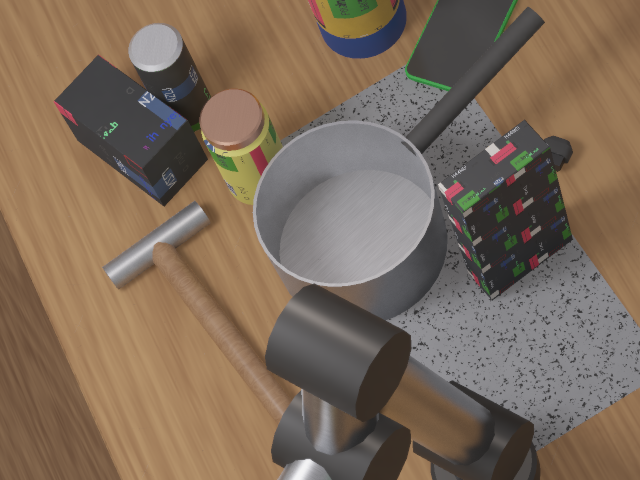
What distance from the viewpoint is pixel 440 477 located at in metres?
2.17

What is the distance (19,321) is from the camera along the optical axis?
3146 millimetres

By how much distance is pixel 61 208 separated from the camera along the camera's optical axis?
2.40 meters

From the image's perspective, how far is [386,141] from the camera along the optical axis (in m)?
2.28

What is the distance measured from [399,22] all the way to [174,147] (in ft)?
0.85

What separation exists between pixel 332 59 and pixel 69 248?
1.050 feet

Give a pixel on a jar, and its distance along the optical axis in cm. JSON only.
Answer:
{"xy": [239, 139], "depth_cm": 224.7}

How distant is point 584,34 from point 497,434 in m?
0.48

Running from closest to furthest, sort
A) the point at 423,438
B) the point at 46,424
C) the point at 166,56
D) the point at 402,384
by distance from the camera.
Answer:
the point at 402,384 → the point at 423,438 → the point at 166,56 → the point at 46,424

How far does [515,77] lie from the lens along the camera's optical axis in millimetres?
2365

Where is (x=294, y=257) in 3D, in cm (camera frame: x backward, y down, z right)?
(-232.3, 1.7, -2.4)

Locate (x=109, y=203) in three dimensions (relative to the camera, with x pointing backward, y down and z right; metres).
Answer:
(-2.395, -0.036, -0.207)

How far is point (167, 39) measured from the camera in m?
2.30

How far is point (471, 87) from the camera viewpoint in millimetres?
2247

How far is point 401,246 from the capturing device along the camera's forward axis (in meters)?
2.31

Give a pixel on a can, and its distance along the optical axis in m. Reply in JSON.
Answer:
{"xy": [169, 70], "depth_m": 2.301}

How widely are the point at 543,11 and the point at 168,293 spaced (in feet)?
1.51

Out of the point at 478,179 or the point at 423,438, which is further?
the point at 478,179

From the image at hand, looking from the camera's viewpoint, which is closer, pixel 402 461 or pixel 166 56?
pixel 402 461
